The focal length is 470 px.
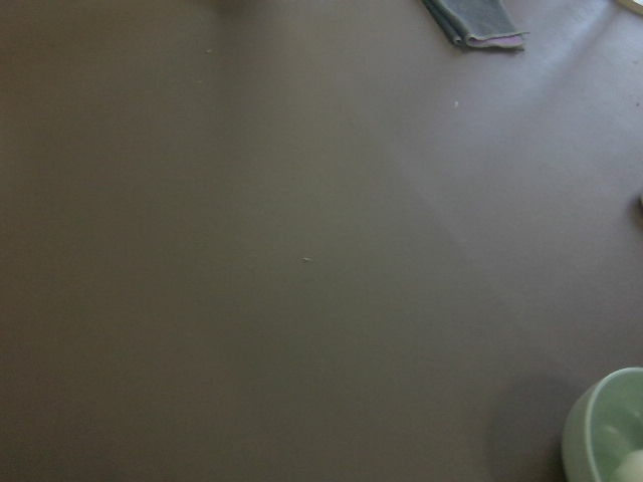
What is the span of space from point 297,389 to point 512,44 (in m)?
0.567

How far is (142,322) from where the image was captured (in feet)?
0.988

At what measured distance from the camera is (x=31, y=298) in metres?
0.289

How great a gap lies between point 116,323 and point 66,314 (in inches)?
1.16

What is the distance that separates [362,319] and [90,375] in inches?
7.20

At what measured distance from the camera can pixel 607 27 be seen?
766 millimetres

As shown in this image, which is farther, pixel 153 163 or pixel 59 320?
pixel 153 163

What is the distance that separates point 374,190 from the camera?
421mm

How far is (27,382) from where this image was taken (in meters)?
0.265

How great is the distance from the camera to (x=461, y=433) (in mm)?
326

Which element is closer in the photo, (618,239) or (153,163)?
(153,163)

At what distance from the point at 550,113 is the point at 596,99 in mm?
109

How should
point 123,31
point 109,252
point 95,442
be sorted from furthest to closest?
point 123,31, point 109,252, point 95,442

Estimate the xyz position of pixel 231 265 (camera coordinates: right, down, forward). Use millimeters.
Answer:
(-66, 16, 341)

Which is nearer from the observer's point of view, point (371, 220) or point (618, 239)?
point (371, 220)

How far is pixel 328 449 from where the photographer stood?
0.294 metres

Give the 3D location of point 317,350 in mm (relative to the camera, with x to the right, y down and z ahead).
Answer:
(-3, 75, 326)

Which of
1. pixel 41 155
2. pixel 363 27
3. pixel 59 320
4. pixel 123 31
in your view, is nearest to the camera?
pixel 59 320

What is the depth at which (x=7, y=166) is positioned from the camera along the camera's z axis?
32.9cm

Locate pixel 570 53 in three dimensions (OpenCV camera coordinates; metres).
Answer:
(0.360, -0.276, 0.676)

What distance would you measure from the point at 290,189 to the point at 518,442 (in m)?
0.259

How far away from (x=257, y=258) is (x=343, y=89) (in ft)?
0.739

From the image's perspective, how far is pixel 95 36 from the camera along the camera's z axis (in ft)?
1.373
